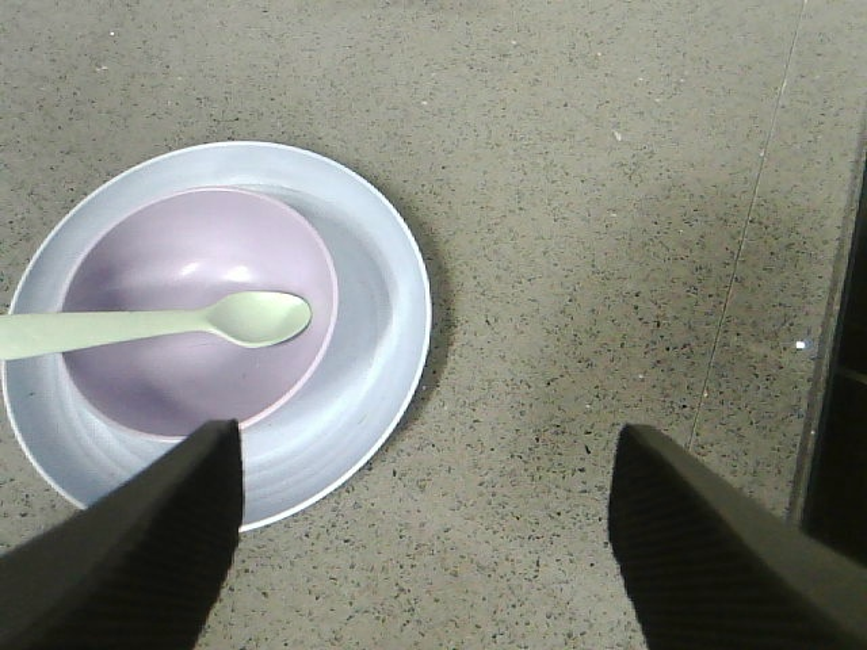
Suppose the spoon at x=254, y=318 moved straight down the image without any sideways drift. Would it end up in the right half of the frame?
no

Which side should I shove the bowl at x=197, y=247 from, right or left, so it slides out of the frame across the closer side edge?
right

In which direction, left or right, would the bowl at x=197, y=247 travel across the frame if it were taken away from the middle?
left

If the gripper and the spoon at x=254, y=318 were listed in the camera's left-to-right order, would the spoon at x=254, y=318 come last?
no

